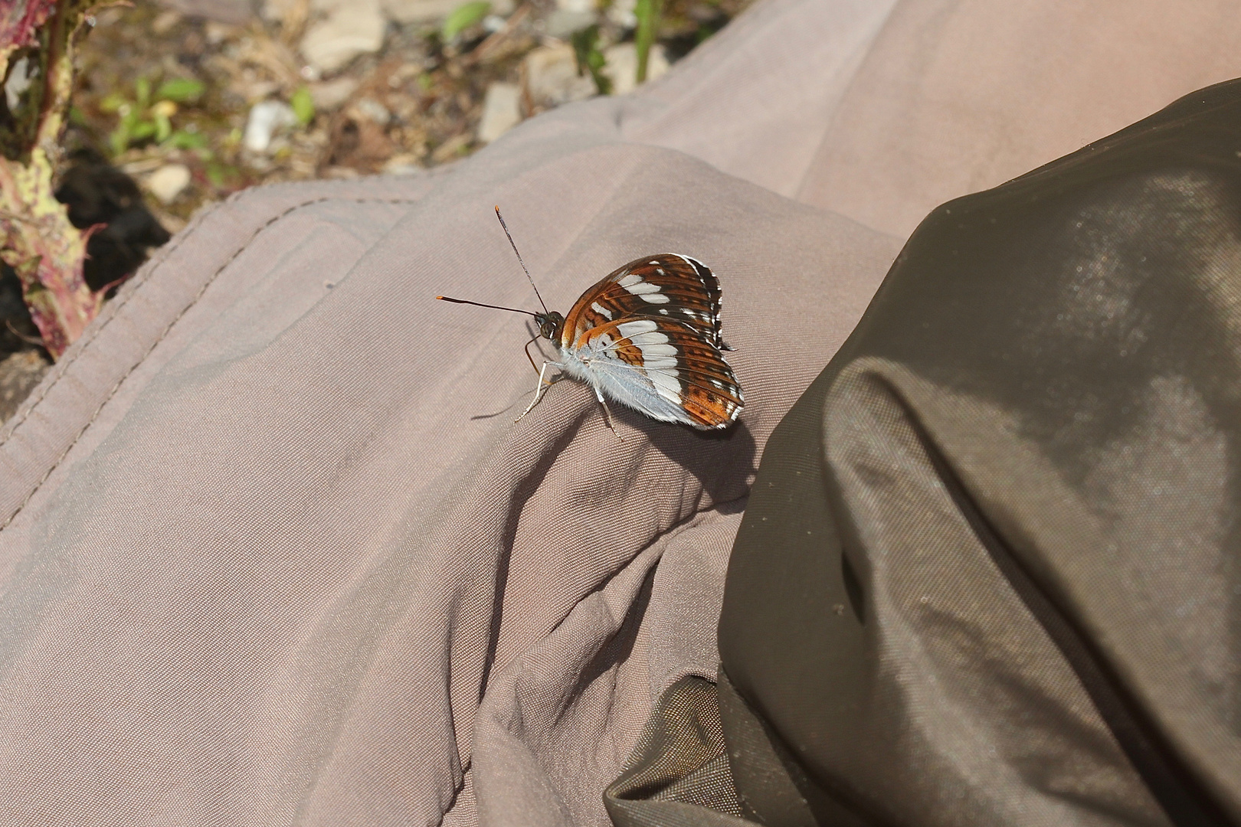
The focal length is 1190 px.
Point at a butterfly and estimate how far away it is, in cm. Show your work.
Pixel: (644, 341)
Edge pixels: (436, 296), (738, 384)
Apparent span = √((738 - 436)² + (384 - 296)²) = 315 px
Physical span ≈ 4.6 cm
Depth = focal length × physical span / apparent span = 1190 × 4.6 / 315 = 17.4 cm
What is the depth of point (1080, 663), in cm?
12.9
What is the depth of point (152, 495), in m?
0.170
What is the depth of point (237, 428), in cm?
17.3
